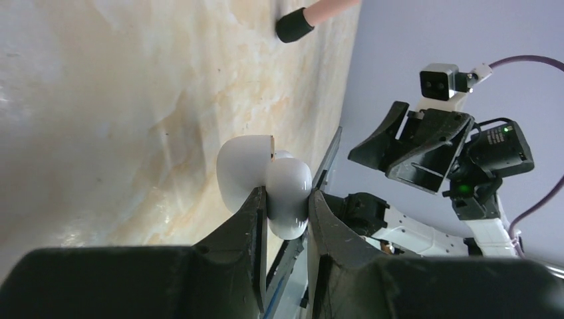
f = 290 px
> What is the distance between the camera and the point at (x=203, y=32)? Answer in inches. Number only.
5.4
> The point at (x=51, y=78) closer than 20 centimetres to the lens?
Yes
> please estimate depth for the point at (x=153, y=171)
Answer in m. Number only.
0.130
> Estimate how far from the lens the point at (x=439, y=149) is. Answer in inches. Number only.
13.2
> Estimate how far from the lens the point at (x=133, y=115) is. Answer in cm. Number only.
11.0
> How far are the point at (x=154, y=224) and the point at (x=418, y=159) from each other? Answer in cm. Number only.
29.3
